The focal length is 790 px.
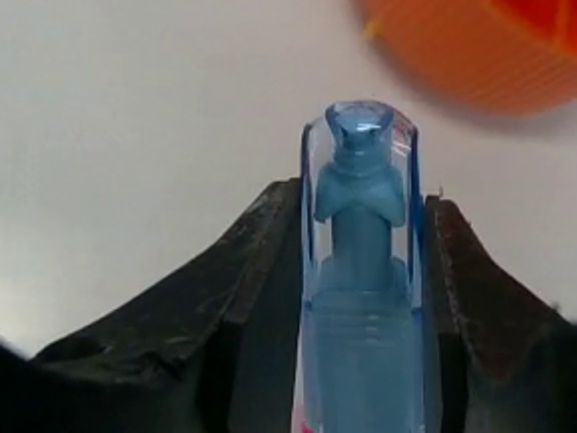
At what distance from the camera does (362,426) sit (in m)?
0.174

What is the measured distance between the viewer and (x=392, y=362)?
165 mm

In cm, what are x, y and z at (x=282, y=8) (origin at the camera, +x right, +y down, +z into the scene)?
(-0.3, -9.3, 34.7)

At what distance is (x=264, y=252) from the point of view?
0.364 feet

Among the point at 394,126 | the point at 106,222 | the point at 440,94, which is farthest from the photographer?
the point at 440,94

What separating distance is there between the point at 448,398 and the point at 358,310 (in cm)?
7.3

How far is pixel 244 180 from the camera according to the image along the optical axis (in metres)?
0.326

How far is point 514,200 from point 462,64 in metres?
0.084

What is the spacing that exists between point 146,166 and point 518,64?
15.0cm

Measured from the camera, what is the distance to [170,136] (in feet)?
1.051

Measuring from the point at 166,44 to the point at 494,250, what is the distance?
0.560 feet

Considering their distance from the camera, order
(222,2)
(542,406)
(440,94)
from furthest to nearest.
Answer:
(440,94)
(222,2)
(542,406)

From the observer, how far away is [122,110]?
1.039 feet

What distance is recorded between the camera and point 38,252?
0.298m

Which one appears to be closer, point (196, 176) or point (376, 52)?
point (196, 176)

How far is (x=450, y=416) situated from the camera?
8.7cm

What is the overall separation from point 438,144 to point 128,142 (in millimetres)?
138

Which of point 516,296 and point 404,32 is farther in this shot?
point 404,32

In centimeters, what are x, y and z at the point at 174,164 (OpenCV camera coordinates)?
(-4.4, -2.1, 31.9)

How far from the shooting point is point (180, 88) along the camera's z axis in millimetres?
325

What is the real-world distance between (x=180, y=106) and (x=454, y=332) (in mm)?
253

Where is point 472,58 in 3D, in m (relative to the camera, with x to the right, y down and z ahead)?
(0.073, -0.063, 0.304)
